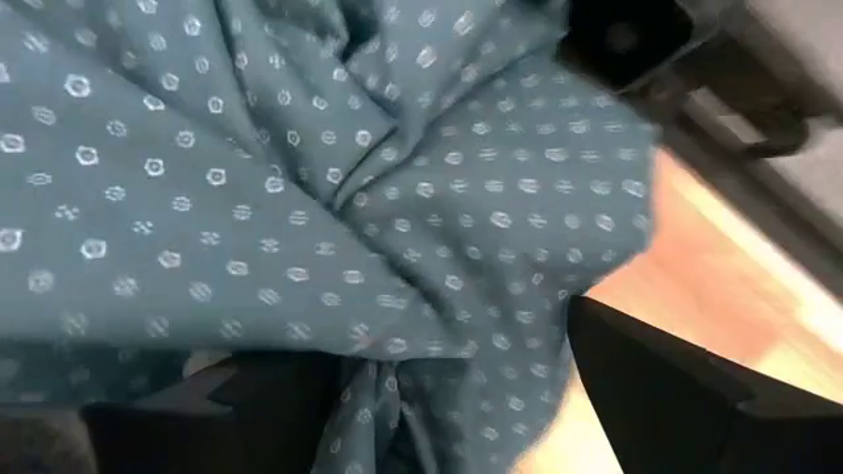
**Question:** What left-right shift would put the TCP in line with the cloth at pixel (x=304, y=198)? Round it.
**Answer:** 0.03 m to the left

